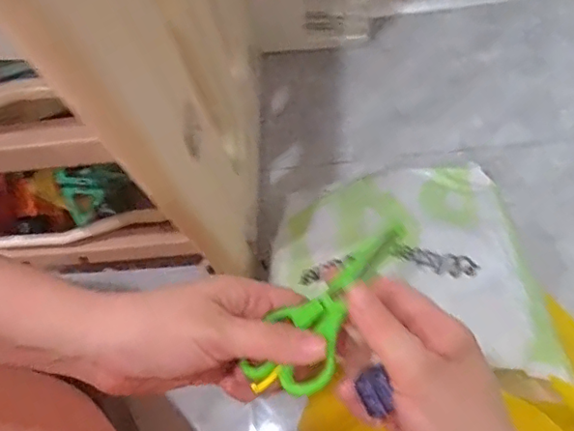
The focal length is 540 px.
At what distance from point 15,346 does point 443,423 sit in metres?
0.21

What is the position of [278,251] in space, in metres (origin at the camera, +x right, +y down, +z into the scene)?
(-0.008, 0.035, 0.531)

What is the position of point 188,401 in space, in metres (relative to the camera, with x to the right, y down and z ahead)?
(-0.101, 0.192, 0.561)

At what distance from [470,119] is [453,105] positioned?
0.03m

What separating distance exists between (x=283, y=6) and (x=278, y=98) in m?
0.11

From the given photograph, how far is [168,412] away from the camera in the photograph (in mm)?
564

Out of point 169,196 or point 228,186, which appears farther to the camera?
point 228,186

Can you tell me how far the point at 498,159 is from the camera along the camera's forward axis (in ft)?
2.08

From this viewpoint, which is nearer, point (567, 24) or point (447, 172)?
point (447, 172)

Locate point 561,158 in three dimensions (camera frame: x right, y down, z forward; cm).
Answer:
(31.5, -6.5, 62.3)

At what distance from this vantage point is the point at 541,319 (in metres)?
0.46

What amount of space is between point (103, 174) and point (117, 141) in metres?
0.18

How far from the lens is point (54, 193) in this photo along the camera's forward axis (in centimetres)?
55.1

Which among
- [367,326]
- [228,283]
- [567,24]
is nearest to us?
[367,326]

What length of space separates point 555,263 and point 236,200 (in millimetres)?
341

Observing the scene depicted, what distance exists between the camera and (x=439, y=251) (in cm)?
47.8

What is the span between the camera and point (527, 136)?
640mm

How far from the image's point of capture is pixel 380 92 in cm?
67.6

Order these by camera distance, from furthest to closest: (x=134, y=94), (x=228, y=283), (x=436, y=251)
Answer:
(x=436, y=251) > (x=134, y=94) > (x=228, y=283)

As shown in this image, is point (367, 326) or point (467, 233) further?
point (467, 233)

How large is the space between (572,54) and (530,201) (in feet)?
0.70

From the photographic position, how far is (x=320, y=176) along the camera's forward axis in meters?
0.65

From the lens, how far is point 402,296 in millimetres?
306
